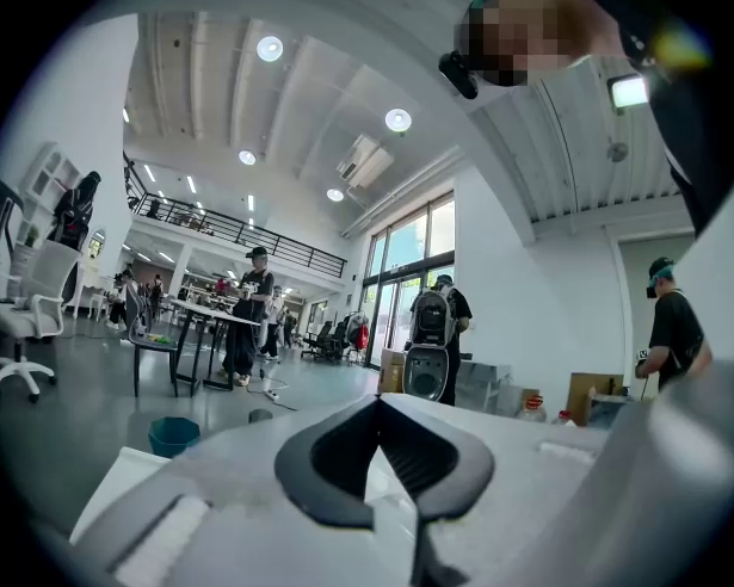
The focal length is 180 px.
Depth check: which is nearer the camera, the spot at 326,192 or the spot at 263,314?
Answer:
the spot at 263,314
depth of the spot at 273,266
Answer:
5.42 m
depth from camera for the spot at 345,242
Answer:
7.11 m
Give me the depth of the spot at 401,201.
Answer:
4.72 m
